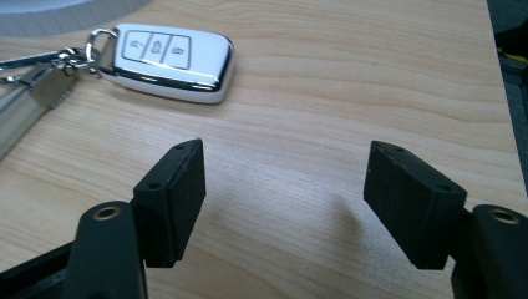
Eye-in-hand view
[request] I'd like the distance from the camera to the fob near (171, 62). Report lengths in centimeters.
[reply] 13.0 centimeters
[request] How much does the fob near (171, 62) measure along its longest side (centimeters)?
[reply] 6.7 centimeters
